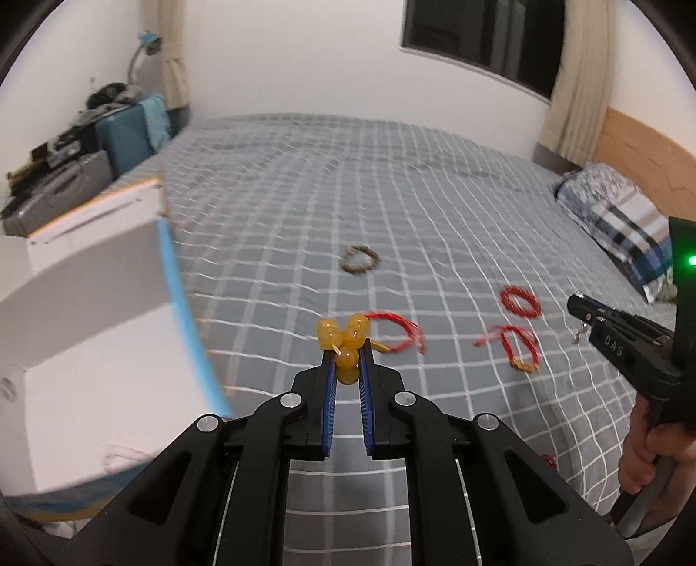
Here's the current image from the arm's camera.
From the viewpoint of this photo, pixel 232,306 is 30.0 centimetres away.
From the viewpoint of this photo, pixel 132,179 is 60.8 centimetres away.
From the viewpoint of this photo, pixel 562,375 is 26.9 centimetres away.
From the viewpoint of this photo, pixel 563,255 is 51.1 centimetres away.
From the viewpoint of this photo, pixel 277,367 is 25.6 centimetres away.
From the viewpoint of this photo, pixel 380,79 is 88.4 centimetres away.
